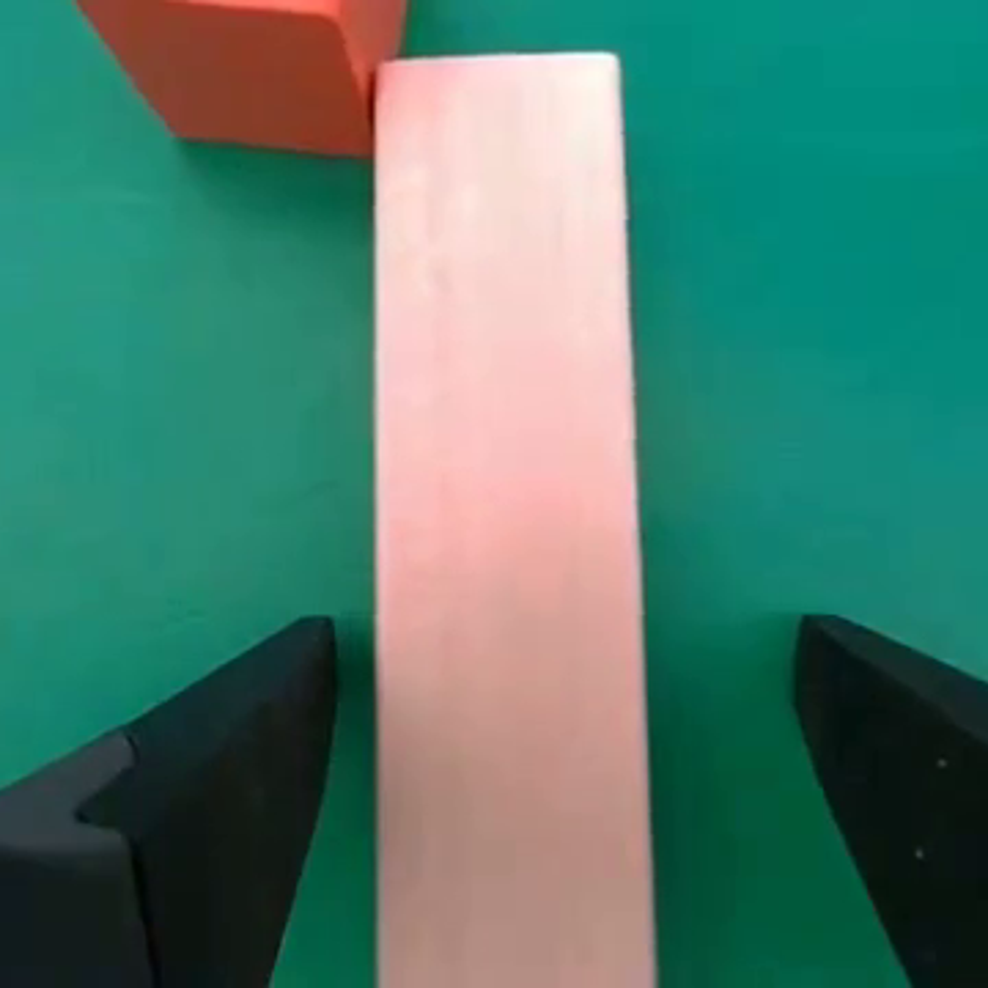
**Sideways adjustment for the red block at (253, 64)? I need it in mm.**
left by 36

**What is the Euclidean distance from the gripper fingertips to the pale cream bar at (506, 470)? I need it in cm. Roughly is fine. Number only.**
3

